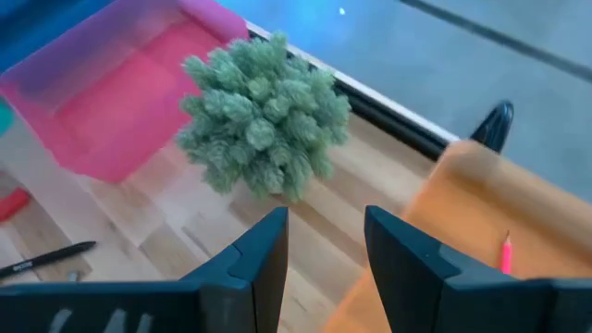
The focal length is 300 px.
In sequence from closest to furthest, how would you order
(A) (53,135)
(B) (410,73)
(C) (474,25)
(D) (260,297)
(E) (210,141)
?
(D) (260,297) < (E) (210,141) < (A) (53,135) < (B) (410,73) < (C) (474,25)

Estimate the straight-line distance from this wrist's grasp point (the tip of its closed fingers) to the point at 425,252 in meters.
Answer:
0.04

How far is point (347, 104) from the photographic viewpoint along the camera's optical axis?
251mm

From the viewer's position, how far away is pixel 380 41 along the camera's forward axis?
1589mm

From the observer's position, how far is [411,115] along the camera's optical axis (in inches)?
13.94

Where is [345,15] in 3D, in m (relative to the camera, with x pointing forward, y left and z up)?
(1.705, -0.247, 0.868)

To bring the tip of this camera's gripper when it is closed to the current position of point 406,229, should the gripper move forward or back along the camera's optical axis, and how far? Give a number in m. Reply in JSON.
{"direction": "back", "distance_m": 0.024}

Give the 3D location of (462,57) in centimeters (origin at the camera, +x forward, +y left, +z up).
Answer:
(149.7, -80.4, 55.1)

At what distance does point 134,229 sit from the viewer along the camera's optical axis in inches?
12.95

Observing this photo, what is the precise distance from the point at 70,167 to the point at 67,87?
189mm

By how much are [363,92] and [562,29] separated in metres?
1.83

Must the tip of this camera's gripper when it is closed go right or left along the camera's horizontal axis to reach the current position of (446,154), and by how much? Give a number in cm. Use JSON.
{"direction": "right", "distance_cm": 12.1}

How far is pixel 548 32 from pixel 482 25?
319mm

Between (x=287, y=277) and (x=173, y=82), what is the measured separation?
0.30 metres

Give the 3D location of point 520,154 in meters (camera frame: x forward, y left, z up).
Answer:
(1.244, -0.913, 0.055)

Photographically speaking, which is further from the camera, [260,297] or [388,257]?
[388,257]

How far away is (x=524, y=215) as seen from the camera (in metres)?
0.29

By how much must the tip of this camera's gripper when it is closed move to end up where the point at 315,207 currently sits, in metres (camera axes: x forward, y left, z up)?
(0.215, -0.004, -0.025)

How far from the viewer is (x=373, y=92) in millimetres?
370

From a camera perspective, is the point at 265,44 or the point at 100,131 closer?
the point at 265,44

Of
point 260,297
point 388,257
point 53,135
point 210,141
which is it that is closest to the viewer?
point 260,297

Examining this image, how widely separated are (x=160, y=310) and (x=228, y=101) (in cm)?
19.5

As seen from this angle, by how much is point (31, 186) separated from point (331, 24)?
5.356ft

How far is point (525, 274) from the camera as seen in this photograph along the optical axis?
276 millimetres

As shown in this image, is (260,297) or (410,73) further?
(410,73)

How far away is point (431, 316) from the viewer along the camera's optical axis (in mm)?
63

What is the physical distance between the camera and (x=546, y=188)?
0.843 ft
